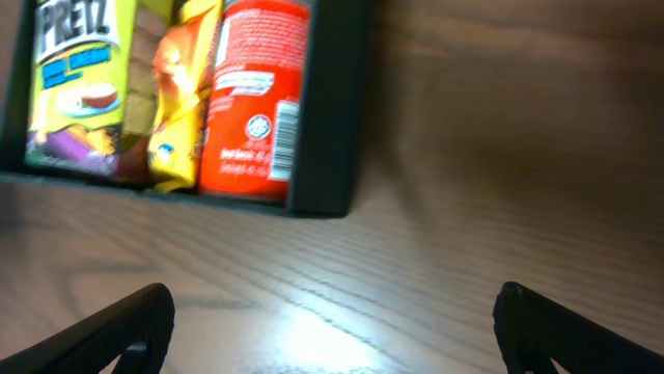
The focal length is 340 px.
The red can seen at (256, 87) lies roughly 0.11 meters from the fingertips.
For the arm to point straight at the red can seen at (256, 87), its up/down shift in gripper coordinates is 0.05 meters up.
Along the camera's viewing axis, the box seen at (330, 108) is 0.17 meters out.
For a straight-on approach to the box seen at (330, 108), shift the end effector 0.00 meters to the right and 0.04 meters up.
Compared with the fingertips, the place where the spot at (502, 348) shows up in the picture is lower.
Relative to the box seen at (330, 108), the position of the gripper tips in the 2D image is lower.
